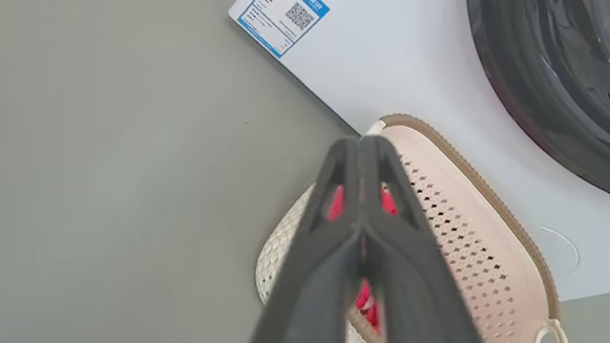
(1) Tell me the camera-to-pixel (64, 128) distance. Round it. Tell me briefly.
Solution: Roughly 52 cm from the viewpoint.
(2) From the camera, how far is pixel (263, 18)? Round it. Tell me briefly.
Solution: It's roughly 60 cm from the lens.
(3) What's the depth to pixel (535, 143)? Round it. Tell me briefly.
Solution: Close to 53 cm.
